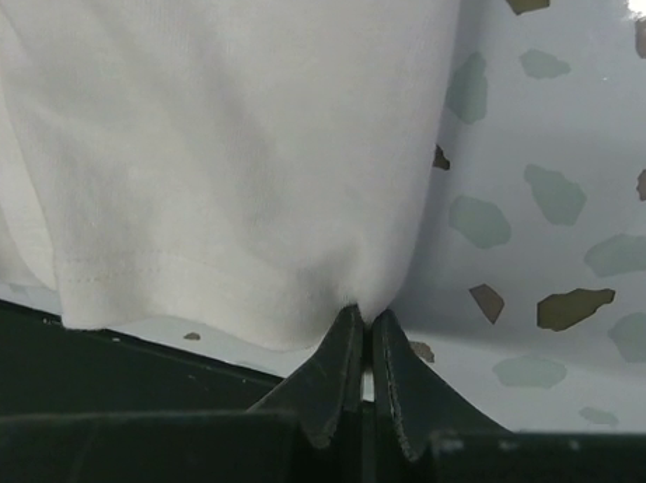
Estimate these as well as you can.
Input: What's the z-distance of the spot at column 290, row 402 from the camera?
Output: 0.084 m
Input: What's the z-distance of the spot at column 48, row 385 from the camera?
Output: 0.227 m
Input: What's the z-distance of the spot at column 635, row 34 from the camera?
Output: 0.087 m
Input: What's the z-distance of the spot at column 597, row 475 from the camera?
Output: 0.030 m
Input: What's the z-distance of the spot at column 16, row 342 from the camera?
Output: 0.212 m
